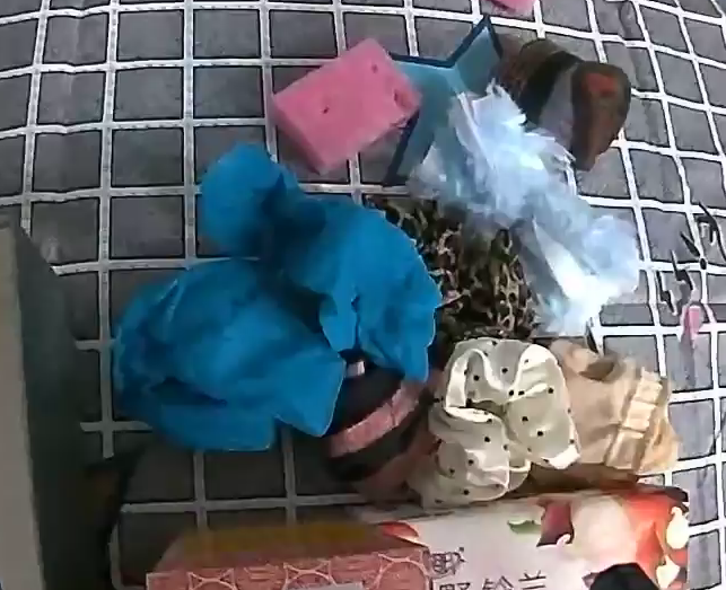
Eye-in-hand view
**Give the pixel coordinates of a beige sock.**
column 622, row 410

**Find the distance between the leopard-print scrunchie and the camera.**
Its depth is about 8.8 inches.

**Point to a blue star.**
This photo doesn't show any blue star.

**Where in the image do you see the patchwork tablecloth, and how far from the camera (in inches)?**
I can't see the patchwork tablecloth here.

